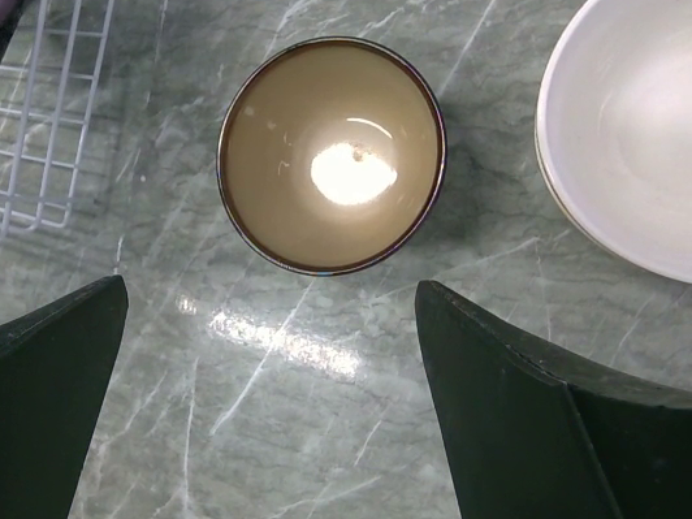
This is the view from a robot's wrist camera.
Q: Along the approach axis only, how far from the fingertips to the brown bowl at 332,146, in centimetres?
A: approx. 13.7 centimetres
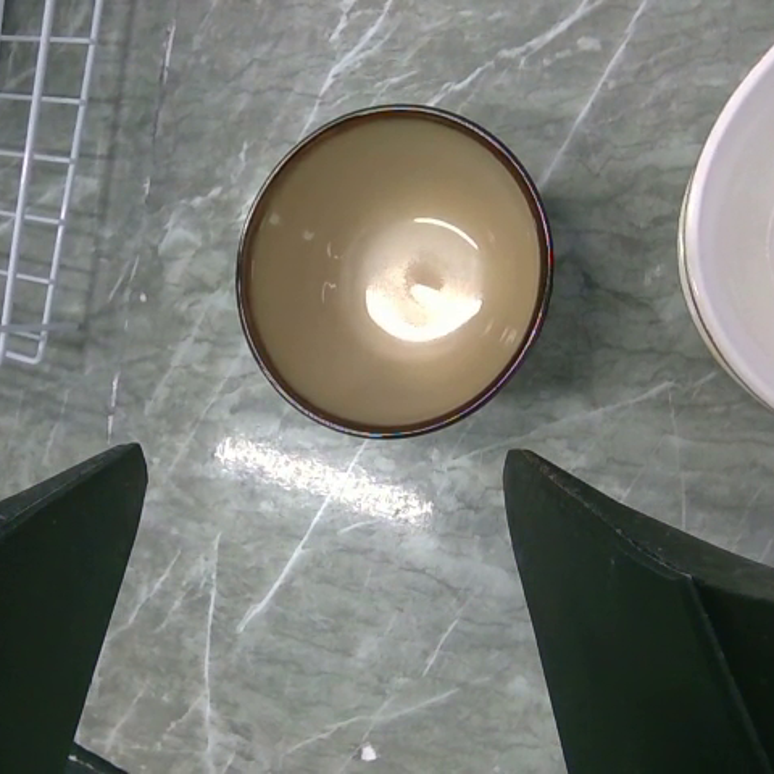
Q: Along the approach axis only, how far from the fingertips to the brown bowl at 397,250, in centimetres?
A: approx. 12.8 centimetres
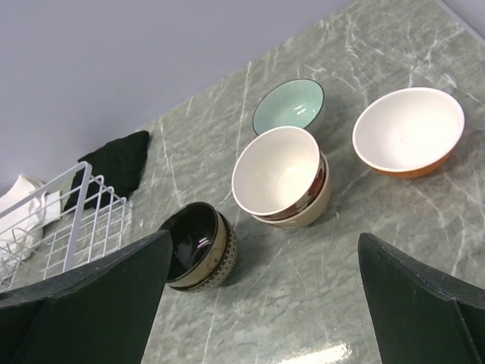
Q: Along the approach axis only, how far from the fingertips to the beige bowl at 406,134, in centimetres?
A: approx. 24.2 centimetres
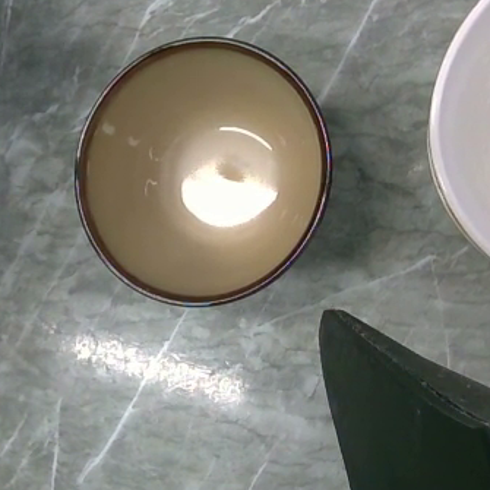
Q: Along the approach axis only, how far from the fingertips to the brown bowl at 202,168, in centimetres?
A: approx. 13.4 centimetres
